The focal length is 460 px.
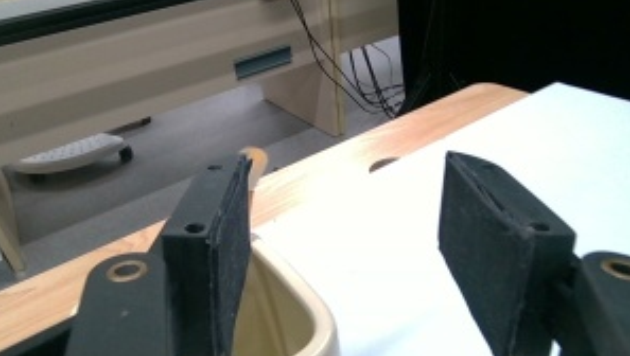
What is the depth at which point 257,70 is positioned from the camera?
1.485 meters

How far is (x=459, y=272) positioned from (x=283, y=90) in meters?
1.902

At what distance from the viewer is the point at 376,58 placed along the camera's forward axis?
1848 mm

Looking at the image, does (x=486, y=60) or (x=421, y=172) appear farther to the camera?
(x=486, y=60)

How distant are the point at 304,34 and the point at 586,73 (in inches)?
32.67

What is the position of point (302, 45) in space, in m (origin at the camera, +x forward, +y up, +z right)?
(1.531, 0.445, -0.044)

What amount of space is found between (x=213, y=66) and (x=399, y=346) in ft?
4.137

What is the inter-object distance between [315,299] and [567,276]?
0.104 meters

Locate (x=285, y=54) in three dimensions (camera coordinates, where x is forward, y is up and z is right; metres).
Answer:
(1.513, 0.412, -0.099)

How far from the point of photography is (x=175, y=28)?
1.275 metres

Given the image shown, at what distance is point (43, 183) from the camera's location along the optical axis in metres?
1.696

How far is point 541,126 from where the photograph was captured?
472 mm

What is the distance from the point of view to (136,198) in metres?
1.549

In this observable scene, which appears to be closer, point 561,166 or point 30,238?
point 561,166

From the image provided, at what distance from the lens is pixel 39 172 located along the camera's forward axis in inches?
64.53

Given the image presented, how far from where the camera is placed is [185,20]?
1281 mm

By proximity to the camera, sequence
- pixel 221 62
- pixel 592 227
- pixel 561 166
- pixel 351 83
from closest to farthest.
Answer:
pixel 592 227 → pixel 561 166 → pixel 221 62 → pixel 351 83

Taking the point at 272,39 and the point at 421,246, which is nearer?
the point at 421,246

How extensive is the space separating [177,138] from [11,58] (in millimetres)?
837

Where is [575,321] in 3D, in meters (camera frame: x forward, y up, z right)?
(0.069, -0.021, 0.038)

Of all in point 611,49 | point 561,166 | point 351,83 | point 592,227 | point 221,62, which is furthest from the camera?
point 351,83

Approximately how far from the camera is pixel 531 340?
0.258 ft

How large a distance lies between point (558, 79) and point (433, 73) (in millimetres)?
346
